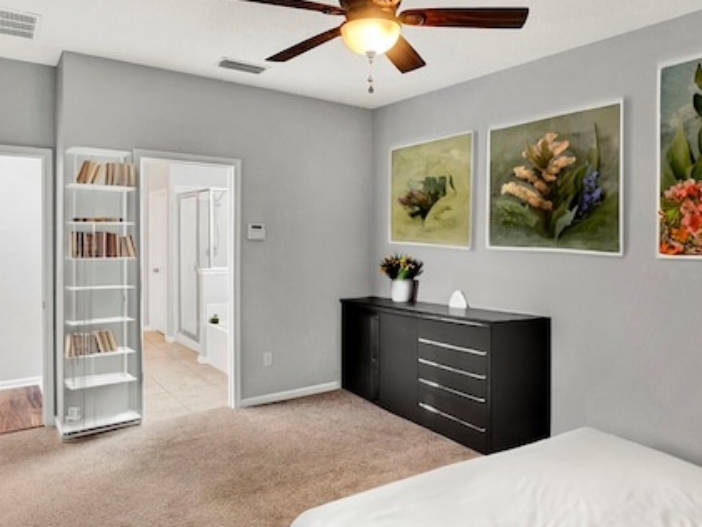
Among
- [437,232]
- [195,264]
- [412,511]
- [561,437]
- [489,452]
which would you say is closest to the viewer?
[412,511]

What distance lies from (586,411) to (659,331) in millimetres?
749

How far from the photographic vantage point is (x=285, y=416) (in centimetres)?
458

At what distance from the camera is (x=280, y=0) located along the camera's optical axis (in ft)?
7.09

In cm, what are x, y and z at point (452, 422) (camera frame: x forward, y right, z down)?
(406, 72, 113)

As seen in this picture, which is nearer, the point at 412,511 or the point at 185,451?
the point at 412,511

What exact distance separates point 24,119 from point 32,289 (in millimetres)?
2032

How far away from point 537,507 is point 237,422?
2811mm

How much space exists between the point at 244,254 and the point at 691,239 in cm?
325

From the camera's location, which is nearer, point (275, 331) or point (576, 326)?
point (576, 326)

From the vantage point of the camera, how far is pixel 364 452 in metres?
3.84

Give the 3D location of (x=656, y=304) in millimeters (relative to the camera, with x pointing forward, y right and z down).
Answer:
(3360, 1799, 238)

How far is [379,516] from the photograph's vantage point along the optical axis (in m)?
2.02

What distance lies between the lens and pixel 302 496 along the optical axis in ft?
10.5

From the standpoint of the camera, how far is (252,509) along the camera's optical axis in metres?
3.04

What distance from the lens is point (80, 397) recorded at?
409cm

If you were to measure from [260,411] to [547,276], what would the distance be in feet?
8.31

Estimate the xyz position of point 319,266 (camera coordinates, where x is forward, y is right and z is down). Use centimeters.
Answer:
(525, -30, 2)

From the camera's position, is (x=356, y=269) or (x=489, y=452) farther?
(x=356, y=269)

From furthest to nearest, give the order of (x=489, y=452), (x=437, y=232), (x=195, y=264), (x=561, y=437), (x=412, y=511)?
(x=195, y=264) → (x=437, y=232) → (x=489, y=452) → (x=561, y=437) → (x=412, y=511)

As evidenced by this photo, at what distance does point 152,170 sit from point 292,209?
160 inches

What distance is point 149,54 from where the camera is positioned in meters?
3.91

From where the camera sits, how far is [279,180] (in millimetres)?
4975
